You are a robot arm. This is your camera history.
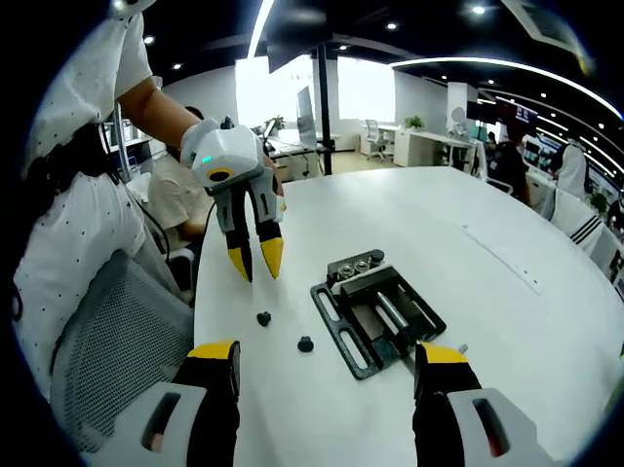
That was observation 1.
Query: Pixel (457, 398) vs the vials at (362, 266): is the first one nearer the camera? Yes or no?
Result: yes
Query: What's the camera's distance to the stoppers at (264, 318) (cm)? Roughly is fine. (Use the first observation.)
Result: 25 cm
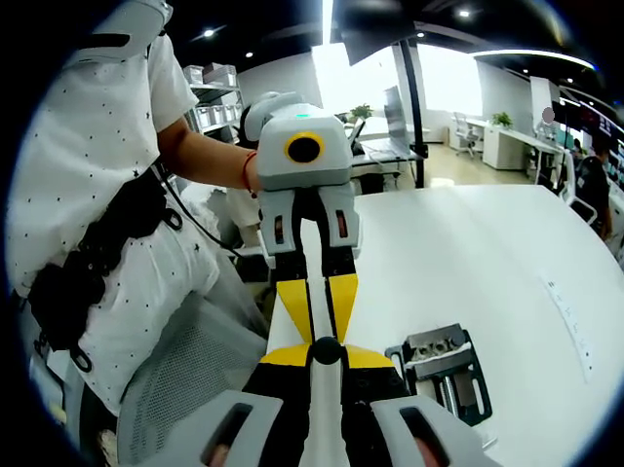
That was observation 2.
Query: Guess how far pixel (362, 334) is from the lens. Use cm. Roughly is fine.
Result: 30 cm
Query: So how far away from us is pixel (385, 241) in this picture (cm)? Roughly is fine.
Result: 45 cm
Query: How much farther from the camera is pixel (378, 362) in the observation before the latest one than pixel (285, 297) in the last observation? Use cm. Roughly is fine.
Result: 5 cm
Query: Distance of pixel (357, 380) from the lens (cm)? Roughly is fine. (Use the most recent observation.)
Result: 7 cm
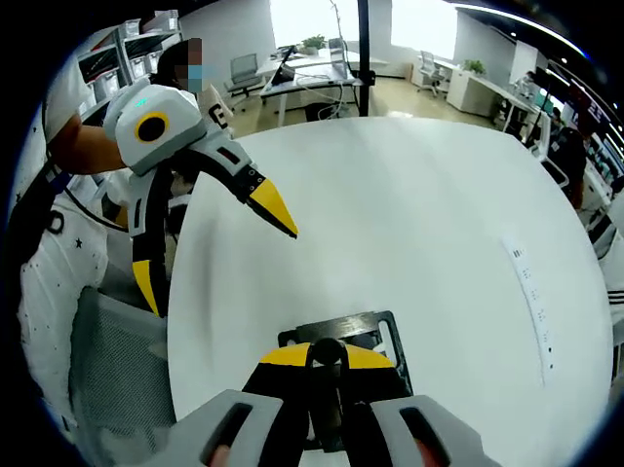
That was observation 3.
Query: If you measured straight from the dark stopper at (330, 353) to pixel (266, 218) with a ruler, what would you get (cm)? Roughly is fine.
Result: 11 cm
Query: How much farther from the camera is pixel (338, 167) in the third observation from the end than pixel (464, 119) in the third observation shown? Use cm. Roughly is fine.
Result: 136 cm
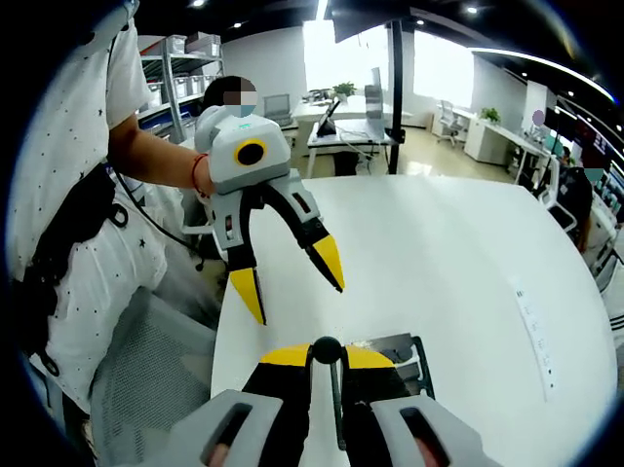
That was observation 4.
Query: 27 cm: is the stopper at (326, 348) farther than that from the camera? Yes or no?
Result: no
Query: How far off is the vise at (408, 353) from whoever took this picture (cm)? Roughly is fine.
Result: 20 cm
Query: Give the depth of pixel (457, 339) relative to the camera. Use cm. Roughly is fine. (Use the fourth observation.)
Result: 25 cm
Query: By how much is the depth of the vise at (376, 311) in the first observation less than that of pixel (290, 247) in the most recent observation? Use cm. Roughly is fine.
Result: 19 cm
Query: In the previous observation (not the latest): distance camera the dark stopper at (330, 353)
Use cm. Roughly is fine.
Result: 11 cm
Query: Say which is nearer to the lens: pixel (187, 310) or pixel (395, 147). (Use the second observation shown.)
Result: pixel (187, 310)
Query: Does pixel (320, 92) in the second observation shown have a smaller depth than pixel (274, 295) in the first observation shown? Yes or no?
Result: no
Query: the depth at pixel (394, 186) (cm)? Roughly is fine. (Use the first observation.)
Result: 62 cm
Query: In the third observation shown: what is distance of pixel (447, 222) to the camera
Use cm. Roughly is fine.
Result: 29 cm
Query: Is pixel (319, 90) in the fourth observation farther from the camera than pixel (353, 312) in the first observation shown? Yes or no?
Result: yes
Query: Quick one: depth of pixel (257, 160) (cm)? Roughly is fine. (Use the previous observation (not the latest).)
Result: 41 cm
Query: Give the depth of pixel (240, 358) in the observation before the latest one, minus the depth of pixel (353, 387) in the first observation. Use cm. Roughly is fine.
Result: 4 cm
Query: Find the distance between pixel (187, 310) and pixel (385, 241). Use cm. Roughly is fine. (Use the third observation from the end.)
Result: 41 cm
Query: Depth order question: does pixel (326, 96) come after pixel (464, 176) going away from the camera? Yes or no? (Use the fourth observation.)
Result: yes
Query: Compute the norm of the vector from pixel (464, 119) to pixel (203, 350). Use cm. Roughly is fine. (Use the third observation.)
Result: 317 cm
